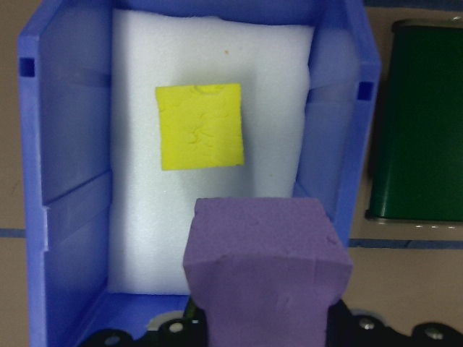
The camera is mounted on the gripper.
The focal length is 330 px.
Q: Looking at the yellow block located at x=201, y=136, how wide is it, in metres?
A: Approximately 0.058 m
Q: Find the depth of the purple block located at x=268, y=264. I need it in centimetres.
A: Approximately 11.9 cm
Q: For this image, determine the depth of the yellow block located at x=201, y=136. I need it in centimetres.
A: Approximately 24.3 cm
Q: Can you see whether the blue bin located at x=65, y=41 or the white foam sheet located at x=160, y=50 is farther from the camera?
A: The white foam sheet
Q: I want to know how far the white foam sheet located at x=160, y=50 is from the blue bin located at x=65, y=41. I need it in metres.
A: Approximately 0.090 m
